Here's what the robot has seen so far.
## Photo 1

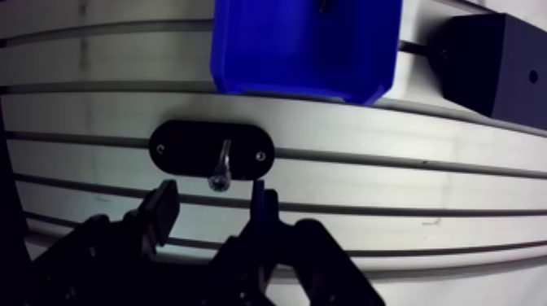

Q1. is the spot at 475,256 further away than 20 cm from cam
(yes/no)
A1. yes

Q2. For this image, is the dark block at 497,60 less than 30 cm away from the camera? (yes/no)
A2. yes

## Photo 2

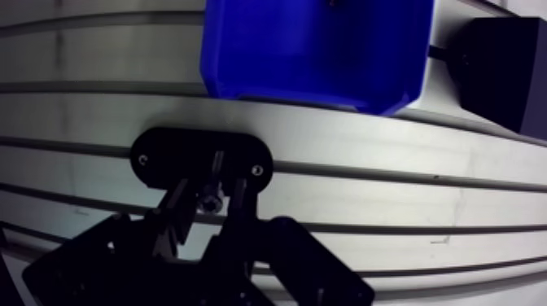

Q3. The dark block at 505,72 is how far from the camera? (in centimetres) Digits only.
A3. 15.3

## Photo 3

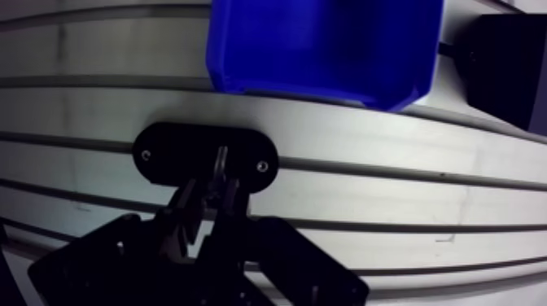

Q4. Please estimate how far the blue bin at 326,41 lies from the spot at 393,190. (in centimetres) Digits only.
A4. 12.5

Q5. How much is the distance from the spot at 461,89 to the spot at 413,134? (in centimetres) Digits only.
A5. 5.5

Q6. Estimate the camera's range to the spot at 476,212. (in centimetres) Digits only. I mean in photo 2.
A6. 24.6

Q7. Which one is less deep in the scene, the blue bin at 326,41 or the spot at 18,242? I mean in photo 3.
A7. blue bin at 326,41

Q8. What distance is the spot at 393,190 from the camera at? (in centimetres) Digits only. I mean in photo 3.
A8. 23.1

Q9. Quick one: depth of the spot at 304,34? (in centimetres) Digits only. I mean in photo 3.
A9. 18.7

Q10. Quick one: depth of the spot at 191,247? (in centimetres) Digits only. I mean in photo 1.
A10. 29.4

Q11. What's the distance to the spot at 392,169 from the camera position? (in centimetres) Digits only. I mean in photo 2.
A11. 22.8

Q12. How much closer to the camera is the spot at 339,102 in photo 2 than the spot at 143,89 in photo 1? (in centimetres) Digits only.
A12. 6.9

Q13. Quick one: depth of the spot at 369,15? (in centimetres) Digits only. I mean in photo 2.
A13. 17.9

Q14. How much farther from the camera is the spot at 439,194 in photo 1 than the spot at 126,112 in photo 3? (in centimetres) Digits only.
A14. 6.4

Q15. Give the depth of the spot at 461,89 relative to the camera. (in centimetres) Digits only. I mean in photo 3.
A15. 20.1

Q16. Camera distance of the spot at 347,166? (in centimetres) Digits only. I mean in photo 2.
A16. 22.6

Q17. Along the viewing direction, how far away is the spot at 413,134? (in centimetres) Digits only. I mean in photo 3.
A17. 21.5

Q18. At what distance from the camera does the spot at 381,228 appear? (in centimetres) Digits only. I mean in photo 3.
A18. 24.9

